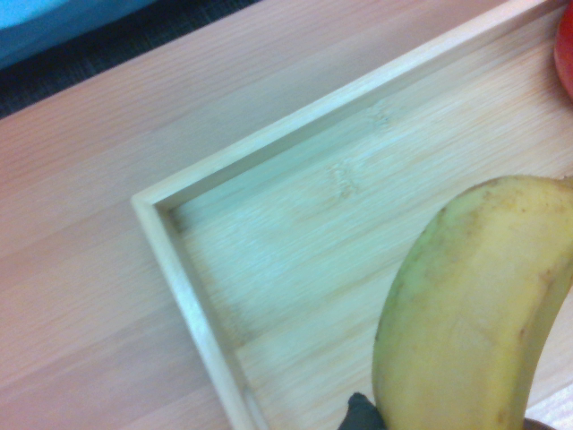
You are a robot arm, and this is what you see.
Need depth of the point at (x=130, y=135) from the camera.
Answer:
34.4 cm
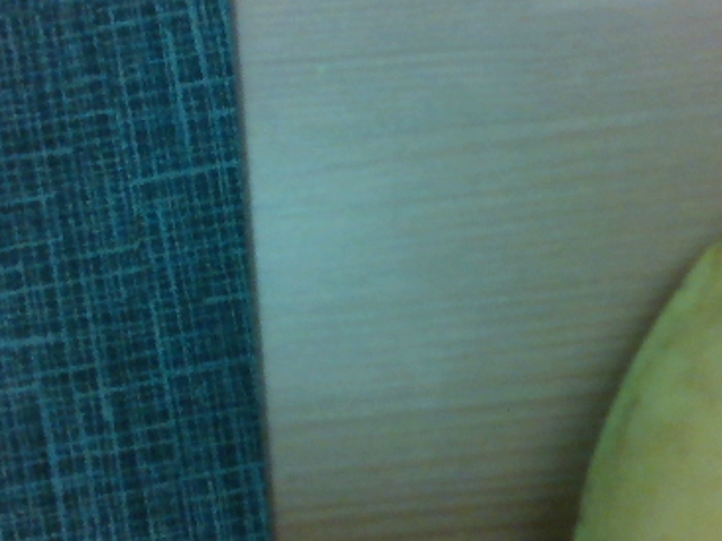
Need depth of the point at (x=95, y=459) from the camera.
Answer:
61.6 cm
